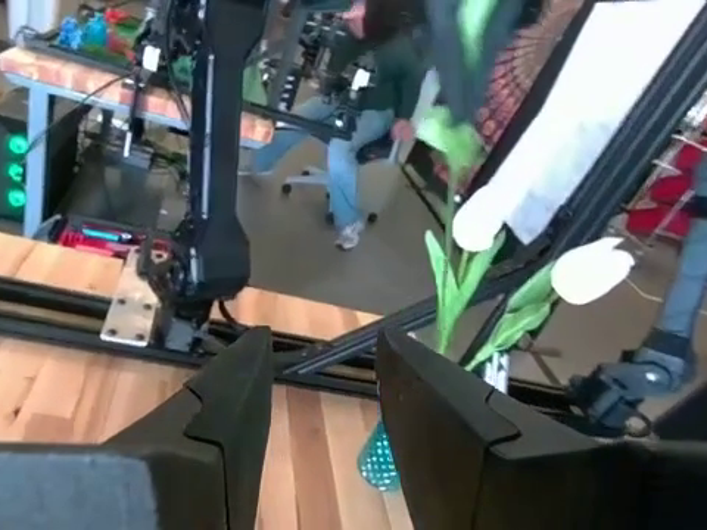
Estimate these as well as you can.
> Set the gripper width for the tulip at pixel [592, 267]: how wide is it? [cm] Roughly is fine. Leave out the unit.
3
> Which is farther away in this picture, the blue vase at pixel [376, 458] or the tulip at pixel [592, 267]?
blue vase
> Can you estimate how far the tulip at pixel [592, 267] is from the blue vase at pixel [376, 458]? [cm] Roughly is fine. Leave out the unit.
29
